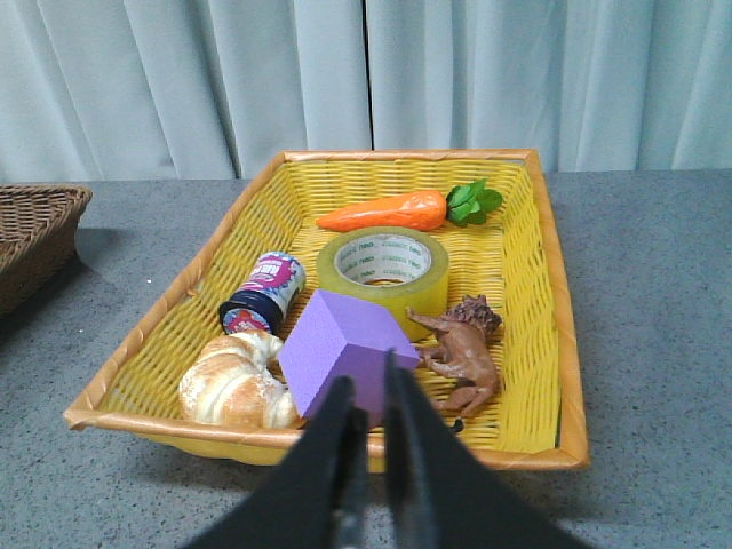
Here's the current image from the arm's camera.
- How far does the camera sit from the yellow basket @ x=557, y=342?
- approximately 35 cm
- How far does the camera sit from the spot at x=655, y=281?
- approximately 51 cm
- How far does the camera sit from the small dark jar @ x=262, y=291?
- approximately 45 cm
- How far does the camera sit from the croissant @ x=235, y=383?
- approximately 35 cm
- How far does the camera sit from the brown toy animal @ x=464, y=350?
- approximately 39 cm
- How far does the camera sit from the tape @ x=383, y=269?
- approximately 52 cm
